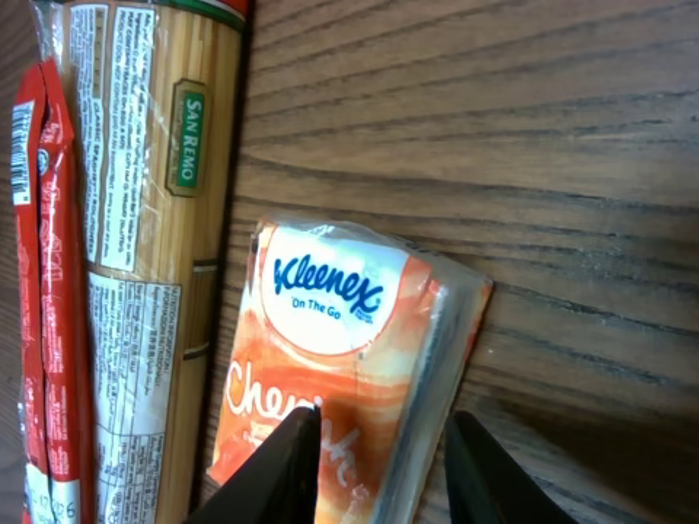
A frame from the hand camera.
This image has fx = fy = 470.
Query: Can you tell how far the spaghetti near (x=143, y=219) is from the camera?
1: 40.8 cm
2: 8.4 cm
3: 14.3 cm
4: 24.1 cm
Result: 3
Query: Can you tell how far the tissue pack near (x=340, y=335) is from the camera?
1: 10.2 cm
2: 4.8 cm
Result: 1
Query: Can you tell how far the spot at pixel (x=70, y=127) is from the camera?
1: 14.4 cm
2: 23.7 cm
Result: 1
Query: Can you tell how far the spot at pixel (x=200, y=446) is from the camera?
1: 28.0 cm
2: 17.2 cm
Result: 2
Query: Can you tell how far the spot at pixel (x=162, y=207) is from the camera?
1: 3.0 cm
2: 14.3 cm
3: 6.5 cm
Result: 2
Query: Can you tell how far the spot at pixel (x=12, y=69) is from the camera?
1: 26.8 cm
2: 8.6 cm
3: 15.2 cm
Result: 1
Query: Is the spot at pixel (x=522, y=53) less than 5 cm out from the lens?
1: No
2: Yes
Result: 1
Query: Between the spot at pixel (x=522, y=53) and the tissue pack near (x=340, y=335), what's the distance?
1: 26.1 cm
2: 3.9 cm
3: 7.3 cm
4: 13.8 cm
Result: 3
